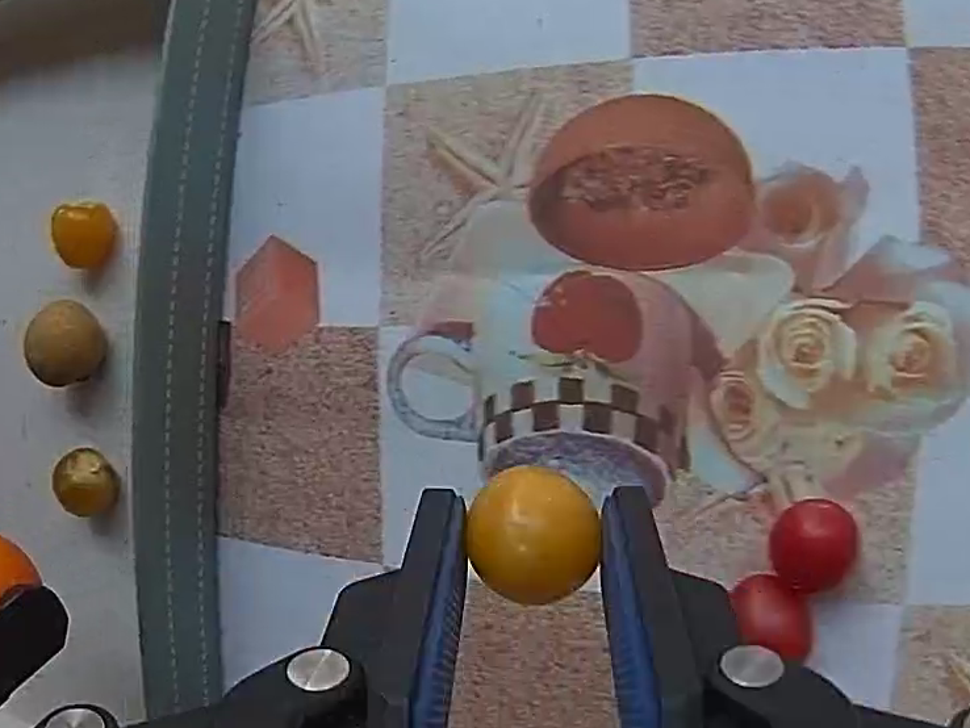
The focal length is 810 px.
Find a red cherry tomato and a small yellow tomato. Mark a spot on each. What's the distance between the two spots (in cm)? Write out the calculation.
Red cherry tomato: at (814, 544), depth ≈ 15.4 cm
Small yellow tomato: at (530, 539), depth ≈ 11.0 cm
Gap in the image plane ≈ 6.1 cm
Depth gap = 15.4 − 11.0 = 4.4 cm
Total distance = √(gap in the image plane² + depth gap²) = √(6.1² + 4.4²) = 7.5 cm
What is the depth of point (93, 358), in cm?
22.4
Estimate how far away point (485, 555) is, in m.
0.113
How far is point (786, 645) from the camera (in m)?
0.154
